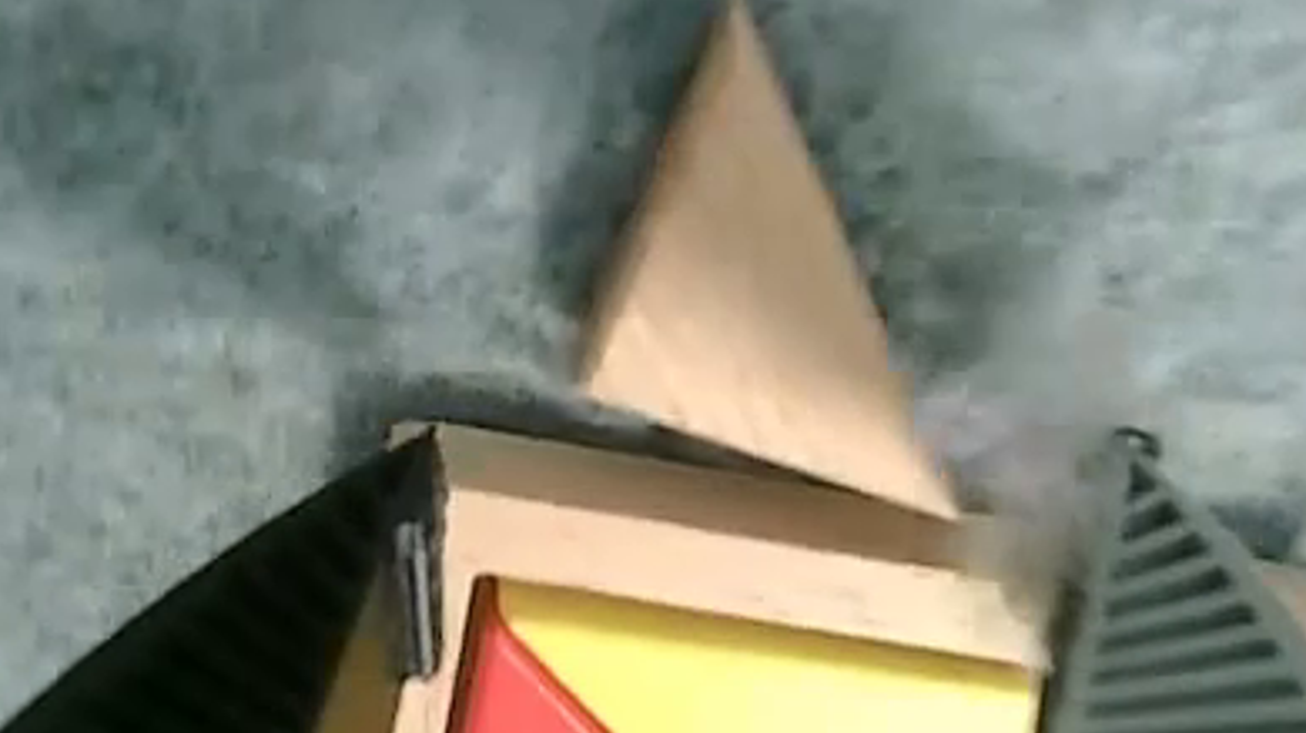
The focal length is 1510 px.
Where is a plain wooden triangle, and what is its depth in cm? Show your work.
Location: (741, 282)
Edge pixels: (582, 363), (847, 252)
Apparent span = sqrt((847 - 582)^2 + (363 - 252)^2) = 287 px
Actual span ≈ 2.5 cm
Distance from the camera = focal length * actual span / apparent span = 1510 * 2.5 / 287 = 13.2 cm
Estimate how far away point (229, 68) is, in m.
0.127
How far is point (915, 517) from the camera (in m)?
0.144
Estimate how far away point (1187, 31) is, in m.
0.123
